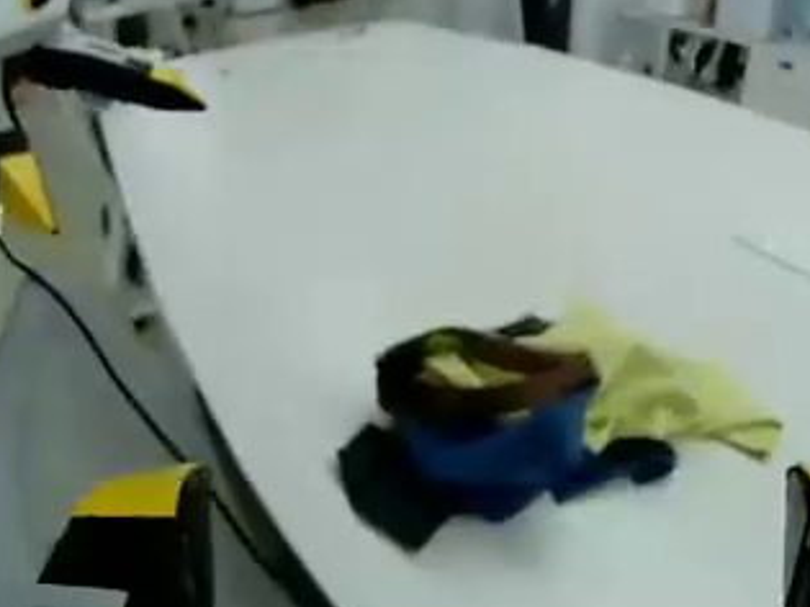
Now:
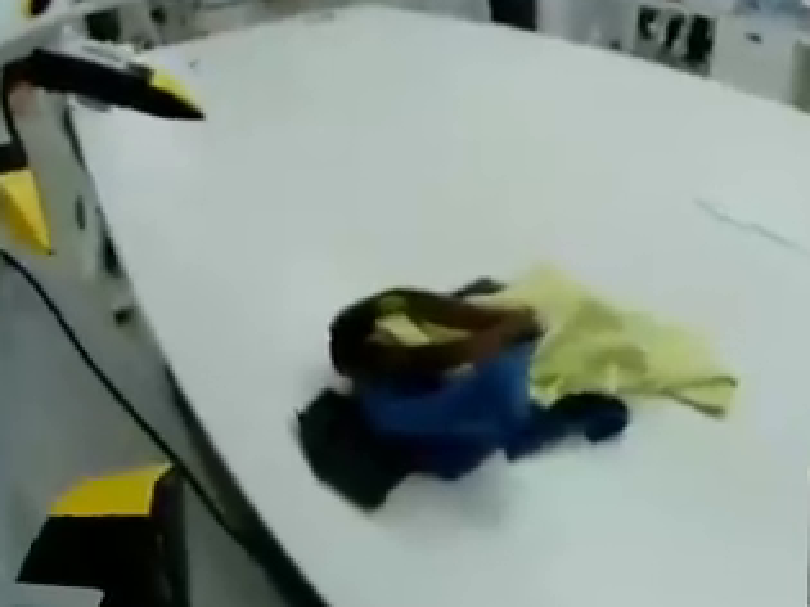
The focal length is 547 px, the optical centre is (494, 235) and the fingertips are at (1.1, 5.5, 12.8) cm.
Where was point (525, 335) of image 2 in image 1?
[583, 383]
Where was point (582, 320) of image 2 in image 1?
[631, 364]
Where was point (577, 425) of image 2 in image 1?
[623, 468]
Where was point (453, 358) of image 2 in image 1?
[508, 403]
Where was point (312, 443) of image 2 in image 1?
[352, 481]
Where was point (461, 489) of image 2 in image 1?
[505, 532]
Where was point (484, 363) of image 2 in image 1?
[541, 410]
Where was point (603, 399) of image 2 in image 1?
[650, 443]
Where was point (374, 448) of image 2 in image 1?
[420, 493]
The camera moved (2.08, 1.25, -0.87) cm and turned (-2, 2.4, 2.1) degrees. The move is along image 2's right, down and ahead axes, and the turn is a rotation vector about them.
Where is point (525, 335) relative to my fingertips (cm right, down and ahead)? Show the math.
Match in image 1: (583, 383)
Lens distortion: small
With the camera's turn undone = (583, 383) rotated by (2, -2.4, -2.1) degrees = (564, 359)
Parallax in x = 564 - 525 = 39 px
Pixels from centre = 564 - 494 = 70 px
Depth = (focal length × move right - pixels from centre × move ahead) / parallax = (547 × 2.08 - 70 × (-0.87)) / 39 = (1137.76 - (-60.9)) / 39 = 1198.66 / 39 = 30.7 cm
Right of the camera = (x - centre x) × depth / focal length = (525 - 494) × 30.7 / 547 = 1.7 cm
Down from the camera = (y - centre y) × depth / focal length = (335 - 235) × 30.7 / 547 = 5.6 cm
Offset = (right, down, depth) - fingertips = (1.7, 5.6, 30.7) - (1.1, 5.5, 12.8) = (0.6, 0.1, 17.9) cm
Between the fingers? no
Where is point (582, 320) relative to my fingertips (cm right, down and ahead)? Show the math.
Match in image 1: (631, 364)
Lens distortion: too large to triangulate
Estimated depth ≈ 36.6 cm
Right of the camera ≈ 6.0 cm
Down from the camera ≈ 5.8 cm
Offset = (right, down, depth) - fingertips = (6.0, 5.8, 36.6) - (1.1, 5.5, 12.8) = (4.9, 0.3, 23.8) cm
Between the fingers? no
